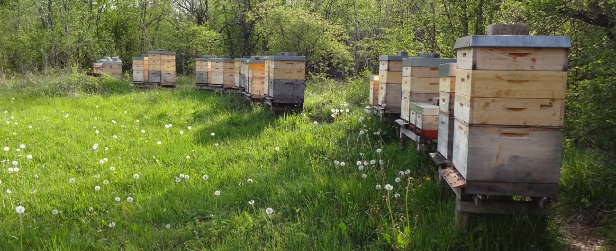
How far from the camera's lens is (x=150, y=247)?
13.0ft

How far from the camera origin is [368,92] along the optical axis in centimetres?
1143

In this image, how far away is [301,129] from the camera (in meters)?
7.75

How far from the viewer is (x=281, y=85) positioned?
9258mm

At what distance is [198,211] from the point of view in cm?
458

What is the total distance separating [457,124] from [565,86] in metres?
0.83

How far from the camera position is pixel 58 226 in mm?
4367

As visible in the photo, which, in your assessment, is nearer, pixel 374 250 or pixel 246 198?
pixel 374 250

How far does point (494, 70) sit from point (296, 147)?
365 cm

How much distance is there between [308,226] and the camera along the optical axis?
160 inches

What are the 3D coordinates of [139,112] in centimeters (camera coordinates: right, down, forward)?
(-398, -32, 1075)

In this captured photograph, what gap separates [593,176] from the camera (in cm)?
481

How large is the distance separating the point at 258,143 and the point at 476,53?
435 cm

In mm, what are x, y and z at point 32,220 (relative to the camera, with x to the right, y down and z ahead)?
(-2640, 912, 4383)

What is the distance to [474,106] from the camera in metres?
3.38

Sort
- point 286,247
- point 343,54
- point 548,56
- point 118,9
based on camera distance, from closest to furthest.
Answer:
point 548,56 < point 286,247 < point 343,54 < point 118,9

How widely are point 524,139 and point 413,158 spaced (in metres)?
2.37

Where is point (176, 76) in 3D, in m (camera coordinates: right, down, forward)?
(-6.90, -2.56, 24.05)

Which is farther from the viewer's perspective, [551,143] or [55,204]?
[55,204]

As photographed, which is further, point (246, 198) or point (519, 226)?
point (246, 198)

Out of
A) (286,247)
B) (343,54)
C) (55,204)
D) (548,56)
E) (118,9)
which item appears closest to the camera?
(548,56)

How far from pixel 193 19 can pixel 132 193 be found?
26544 mm

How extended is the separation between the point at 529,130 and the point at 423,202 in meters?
1.30
